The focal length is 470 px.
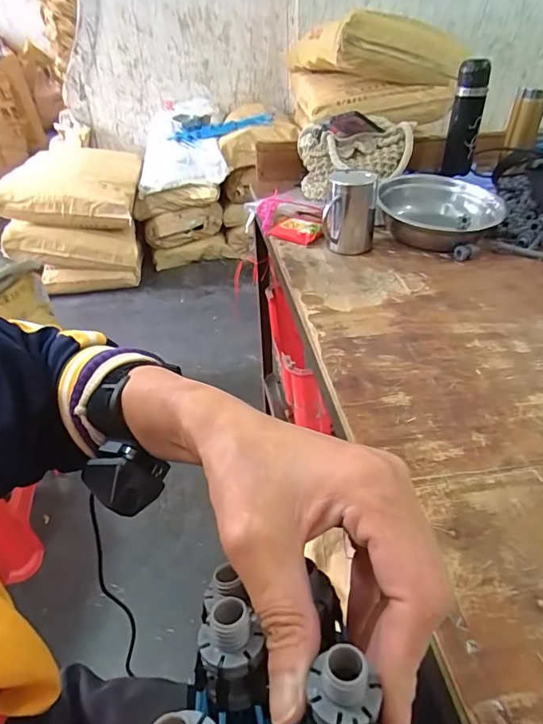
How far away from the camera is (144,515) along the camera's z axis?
135.9cm

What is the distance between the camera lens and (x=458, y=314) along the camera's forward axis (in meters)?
0.654

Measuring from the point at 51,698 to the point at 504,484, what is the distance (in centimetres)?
37.1

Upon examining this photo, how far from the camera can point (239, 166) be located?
270.7cm

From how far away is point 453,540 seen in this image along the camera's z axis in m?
0.372

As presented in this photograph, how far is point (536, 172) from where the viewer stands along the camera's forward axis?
889 millimetres

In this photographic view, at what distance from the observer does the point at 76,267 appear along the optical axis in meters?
2.490

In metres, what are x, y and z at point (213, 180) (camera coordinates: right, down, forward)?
(-0.319, -1.006, 2.637)

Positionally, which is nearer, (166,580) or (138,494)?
(138,494)

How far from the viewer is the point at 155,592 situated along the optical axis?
1167mm

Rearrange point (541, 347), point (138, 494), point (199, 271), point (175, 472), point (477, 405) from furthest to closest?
point (199, 271) > point (175, 472) > point (541, 347) > point (477, 405) > point (138, 494)

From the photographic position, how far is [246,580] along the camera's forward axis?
0.548 feet

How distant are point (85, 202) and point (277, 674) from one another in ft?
8.286

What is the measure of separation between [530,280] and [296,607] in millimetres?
732

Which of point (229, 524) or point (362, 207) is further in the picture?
point (362, 207)

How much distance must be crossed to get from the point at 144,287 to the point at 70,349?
236.1 centimetres

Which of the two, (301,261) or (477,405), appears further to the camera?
(301,261)

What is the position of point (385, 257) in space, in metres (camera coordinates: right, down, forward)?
(0.195, -0.179, 0.805)

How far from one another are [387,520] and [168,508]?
1.316 meters

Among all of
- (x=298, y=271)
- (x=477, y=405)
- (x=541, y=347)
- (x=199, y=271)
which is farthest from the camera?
(x=199, y=271)

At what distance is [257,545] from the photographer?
16.7 cm

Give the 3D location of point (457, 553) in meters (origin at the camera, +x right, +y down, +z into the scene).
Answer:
(0.146, 0.150, 0.362)

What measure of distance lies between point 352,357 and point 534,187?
62.5 cm
